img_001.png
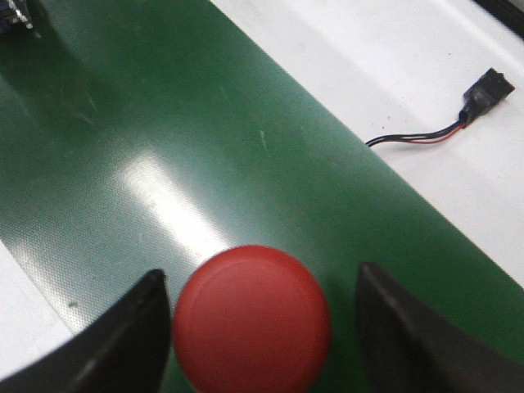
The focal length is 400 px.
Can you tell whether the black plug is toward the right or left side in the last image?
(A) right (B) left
A
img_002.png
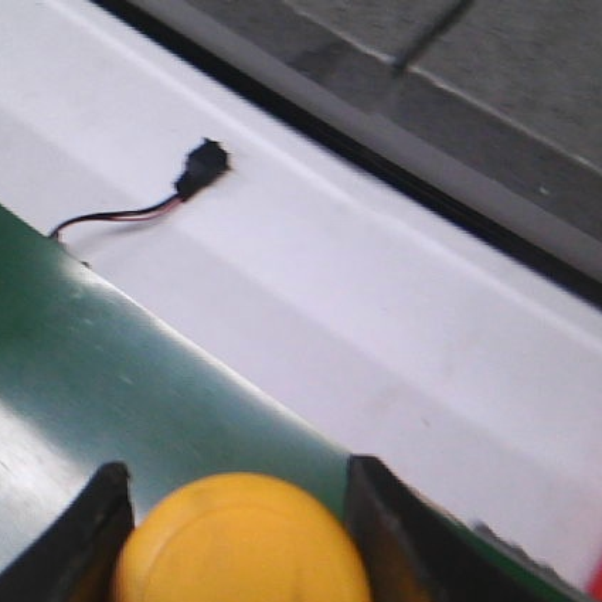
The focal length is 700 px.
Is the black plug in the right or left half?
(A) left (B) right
A
